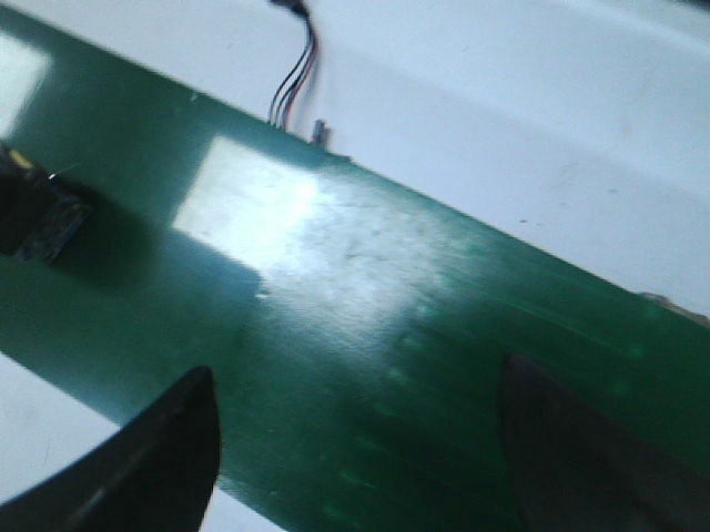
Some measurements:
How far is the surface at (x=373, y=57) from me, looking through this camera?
The camera is 299 mm from the surface at (x=373, y=57).
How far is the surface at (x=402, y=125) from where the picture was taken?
292 mm, roughly.
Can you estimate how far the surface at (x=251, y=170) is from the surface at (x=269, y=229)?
Somewhere around 27 mm.
